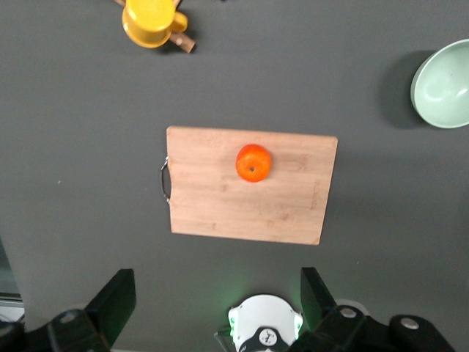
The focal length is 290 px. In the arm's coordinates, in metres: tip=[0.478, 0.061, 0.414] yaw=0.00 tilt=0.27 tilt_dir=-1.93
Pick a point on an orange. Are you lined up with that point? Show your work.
Orange: pixel (253, 159)
Going straight down, the gripper lands at: (251, 139)
Gap right in the image ≈ 0.005 m
Gap up in the image ≈ -0.024 m
Image right, in the arm's axes = (cos(yaw), sin(yaw)) = (cos(0.00), sin(0.00)) = (1.000, 0.000)
Image up, in the arm's axes = (-sin(yaw), cos(yaw)) = (0.000, 1.000)
Move = gap right × image right + gap up × image up = 0.005 × (1.000, 0.000) + (-0.024) × (0.000, 1.000) = (0.005, -0.024) m
Target = tip + move = (0.478, 0.061) + (0.005, -0.024) = (0.483, 0.037) m
Distance to move = √(0.005² + (-0.024)²) = 0.025 m
Lined up (within 0.02 m)? 0.025 ≥ 0.02, so no
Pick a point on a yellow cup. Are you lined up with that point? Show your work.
Yellow cup: pixel (149, 20)
Going straight down, the gripper lands at: (251, 139)
Gap right in the image ≈ -0.141 m
Gap up in the image ≈ 0.195 m
Image right, in the arm's axes = (cos(yaw), sin(yaw)) = (cos(0.00), sin(0.00)) = (1.000, 0.000)
Image up, in the arm's axes = (-sin(yaw), cos(yaw)) = (0.000, 1.000)
Move = gap right × image right + gap up × image up = -0.141 × (1.000, 0.000) + 0.195 × (0.000, 1.000) = (-0.141, 0.195) m
Target = tip + move = (0.478, 0.061) + (-0.141, 0.195) = (0.337, 0.256) m
Distance to move = √((-0.141)² + 0.195²) = 0.241 m
Lined up (within 0.02 m)? 0.241 ≥ 0.02, so no
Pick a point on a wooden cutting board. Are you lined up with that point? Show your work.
Wooden cutting board: pixel (281, 208)
Going straight down, the gripper lands at: (251, 139)
Gap right in the image ≈ 0.060 m
Gap up in the image ≈ -0.147 m
Image right, in the arm's axes = (cos(yaw), sin(yaw)) = (cos(0.00), sin(0.00)) = (1.000, 0.000)
Image up, in the arm's axes = (-sin(yaw), cos(yaw)) = (0.000, 1.000)
Move = gap right × image right + gap up × image up = 0.060 × (1.000, 0.000) + (-0.147) × (0.000, 1.000) = (0.060, -0.147) m
Target = tip + move = (0.478, 0.061) + (0.060, -0.147) = (0.538, -0.086) m
Distance to move = √(0.060² + (-0.147)²) = 0.159 m
Lined up (within 0.02 m)? 0.159 ≥ 0.02, so no
